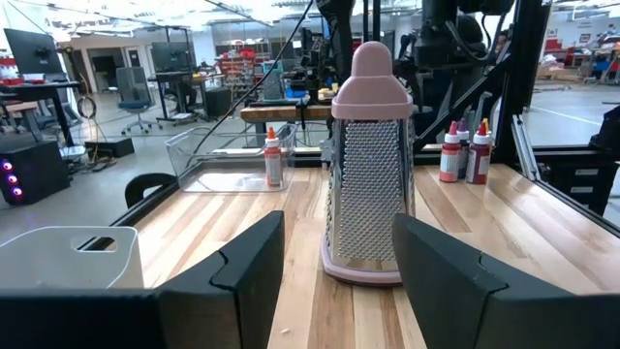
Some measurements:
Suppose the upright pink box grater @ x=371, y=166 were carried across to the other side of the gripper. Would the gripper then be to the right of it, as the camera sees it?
yes
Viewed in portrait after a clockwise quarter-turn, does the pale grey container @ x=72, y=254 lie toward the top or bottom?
top
